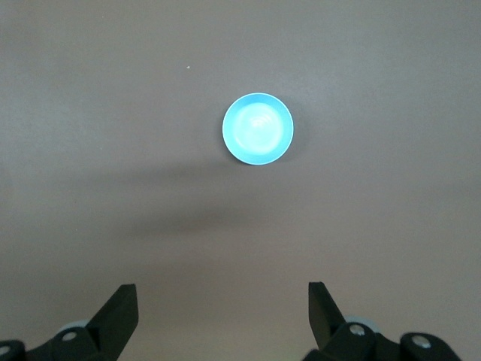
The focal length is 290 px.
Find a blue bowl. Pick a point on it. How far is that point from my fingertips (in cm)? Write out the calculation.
Where the fingertips would meet: pixel (223, 287), depth ≈ 16.4 cm
Blue bowl: pixel (258, 127), depth ≈ 52.7 cm
Forward = object depth - fingertip depth = 52.7 - 16.4 = 36.3 cm
Right of the fingertips ≈ 3.9 cm
Down from the fingertips ≈ -15.8 cm
Distance = sqrt(forward^2 + right^2 + down^2) = sqrt(36.3^2 + 3.9^2 + (-15.8)^2) = 39.8 cm
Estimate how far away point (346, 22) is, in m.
0.496
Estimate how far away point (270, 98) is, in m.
0.498
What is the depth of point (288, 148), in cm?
54.0
